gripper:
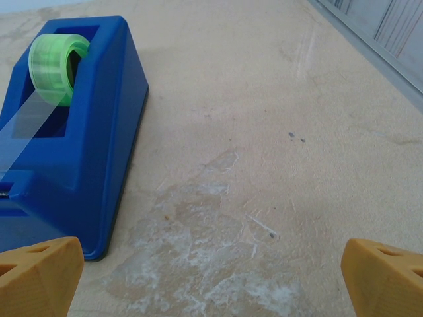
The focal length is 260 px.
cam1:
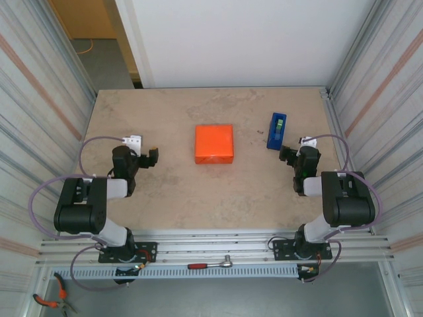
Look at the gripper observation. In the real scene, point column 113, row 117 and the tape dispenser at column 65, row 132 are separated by 1.3 in, point to point.
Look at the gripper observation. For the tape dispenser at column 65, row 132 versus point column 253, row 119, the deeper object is point column 253, row 119.
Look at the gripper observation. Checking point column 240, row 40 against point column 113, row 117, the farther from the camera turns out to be point column 240, row 40.
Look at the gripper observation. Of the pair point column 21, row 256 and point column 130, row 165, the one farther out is point column 130, row 165.
